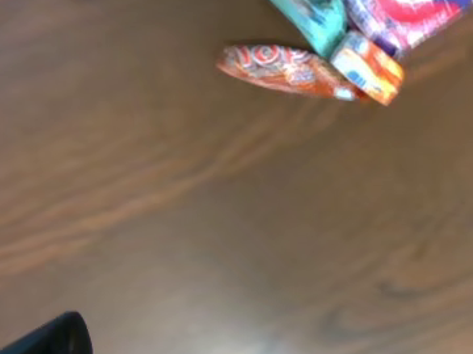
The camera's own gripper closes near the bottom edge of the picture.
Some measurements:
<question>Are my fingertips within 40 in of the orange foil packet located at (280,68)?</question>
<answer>Yes</answer>
